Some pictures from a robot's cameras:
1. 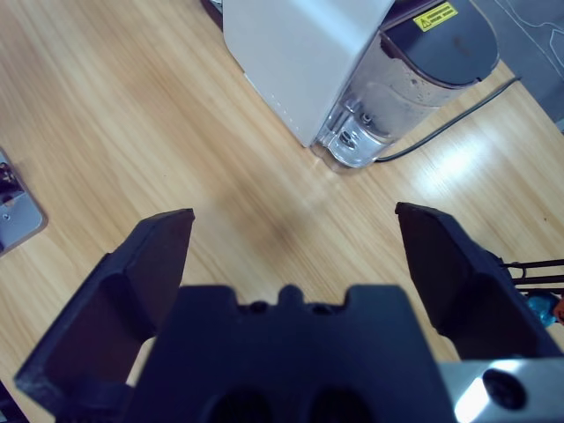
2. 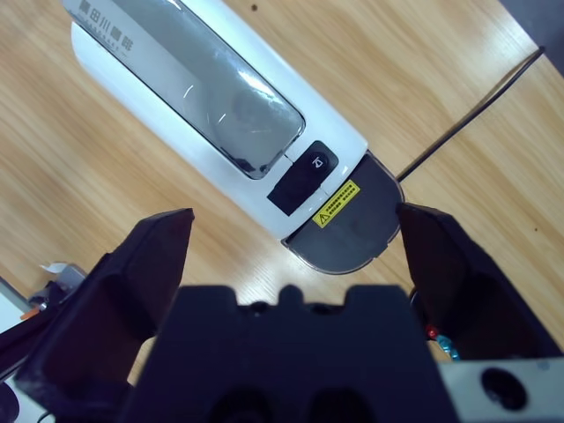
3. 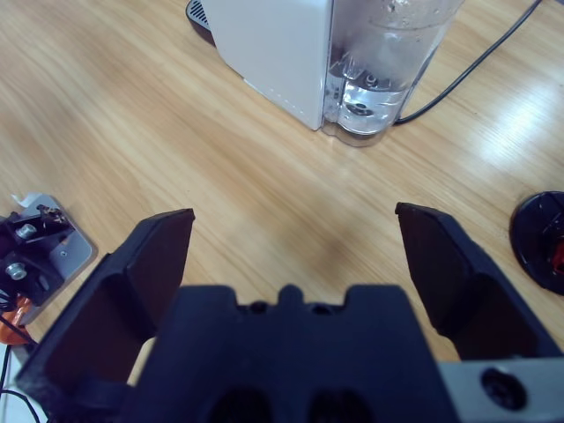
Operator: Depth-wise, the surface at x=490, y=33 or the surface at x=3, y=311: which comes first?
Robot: The surface at x=3, y=311 is closer.
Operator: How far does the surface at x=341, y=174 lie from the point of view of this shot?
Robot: Maybe 301 mm.
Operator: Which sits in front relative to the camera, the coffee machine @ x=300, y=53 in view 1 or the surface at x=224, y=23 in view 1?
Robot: I'd say the coffee machine @ x=300, y=53 in view 1.
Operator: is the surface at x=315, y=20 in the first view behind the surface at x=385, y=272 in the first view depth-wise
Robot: nope
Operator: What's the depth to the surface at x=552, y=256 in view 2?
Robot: Depth: 398 mm.
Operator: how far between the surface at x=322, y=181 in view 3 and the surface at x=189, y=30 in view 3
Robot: About 308 mm.
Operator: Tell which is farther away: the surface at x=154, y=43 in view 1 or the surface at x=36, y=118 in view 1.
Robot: The surface at x=154, y=43 in view 1 is further away.
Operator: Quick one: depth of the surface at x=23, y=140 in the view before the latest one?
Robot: I'd estimate 370 mm.
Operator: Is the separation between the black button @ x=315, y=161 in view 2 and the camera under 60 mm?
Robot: nope
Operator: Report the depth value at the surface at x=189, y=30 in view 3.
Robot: It's roughly 378 mm from the lens.
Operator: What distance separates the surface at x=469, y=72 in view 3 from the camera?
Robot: Looks like 326 mm.
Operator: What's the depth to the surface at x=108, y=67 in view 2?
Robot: Roughly 161 mm.
